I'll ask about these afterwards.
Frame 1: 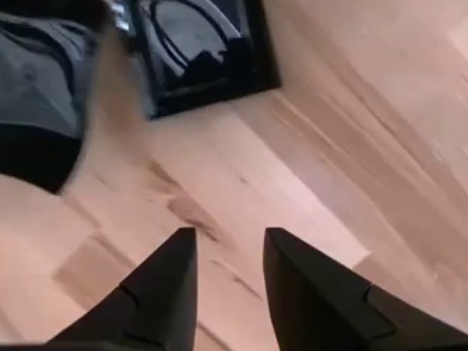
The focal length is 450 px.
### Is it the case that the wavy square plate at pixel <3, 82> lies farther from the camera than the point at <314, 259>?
yes

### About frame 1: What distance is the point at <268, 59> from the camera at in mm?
201 mm

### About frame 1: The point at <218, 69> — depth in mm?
199 mm

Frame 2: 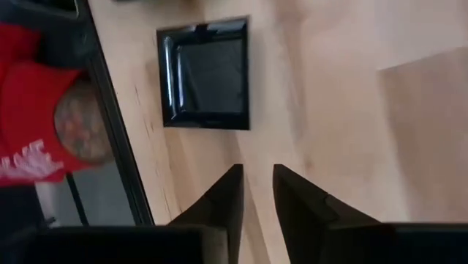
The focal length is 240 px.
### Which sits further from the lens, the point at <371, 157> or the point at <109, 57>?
the point at <109, 57>

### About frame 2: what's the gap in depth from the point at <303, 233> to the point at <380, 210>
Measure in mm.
65 mm

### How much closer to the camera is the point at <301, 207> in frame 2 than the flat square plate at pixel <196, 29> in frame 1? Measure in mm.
124 mm

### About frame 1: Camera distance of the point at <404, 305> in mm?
70 mm

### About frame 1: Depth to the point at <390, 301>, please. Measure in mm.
71 mm

